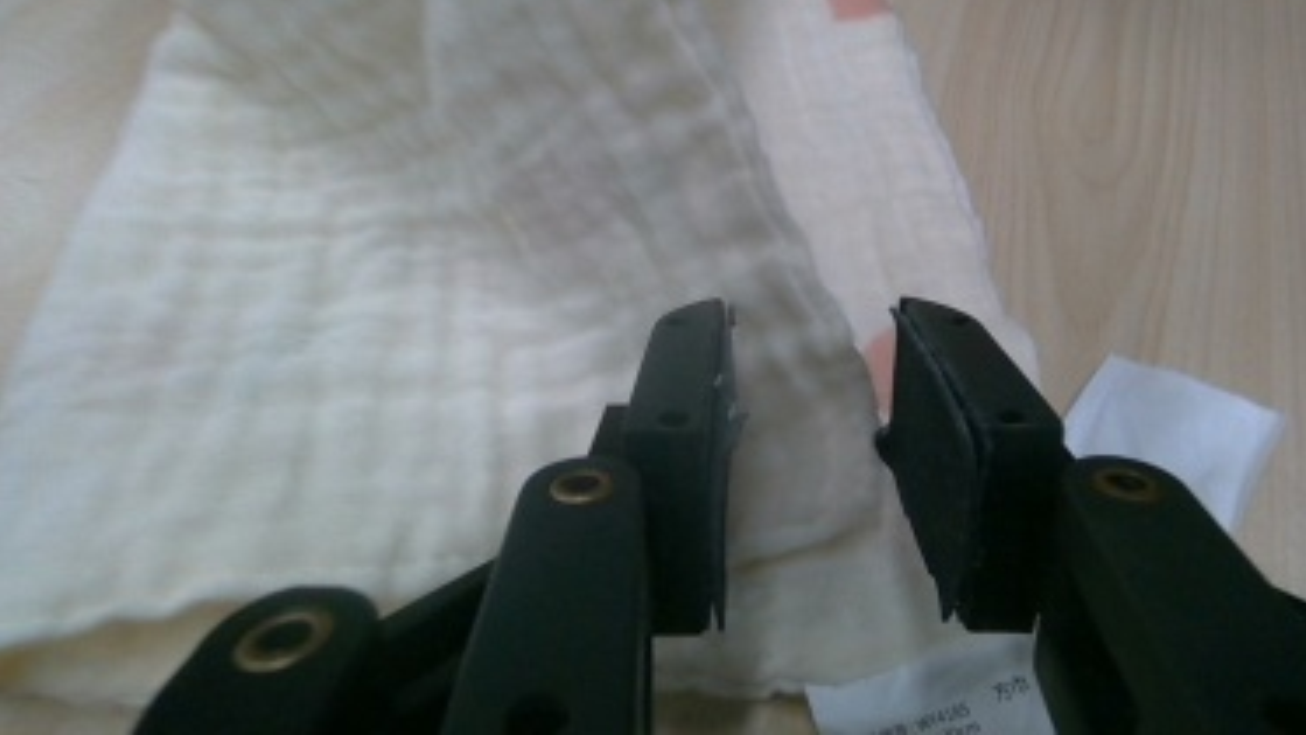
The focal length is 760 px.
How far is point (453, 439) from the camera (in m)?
0.09
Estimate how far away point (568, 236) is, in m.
0.12
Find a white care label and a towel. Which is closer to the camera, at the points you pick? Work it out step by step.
White care label: pixel (964, 691), depth ~ 8.7 cm
Towel: pixel (509, 131), depth ~ 12.5 cm
Compare the depths: 8.7 < 12.5
Closer: white care label
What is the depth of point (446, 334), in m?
0.10
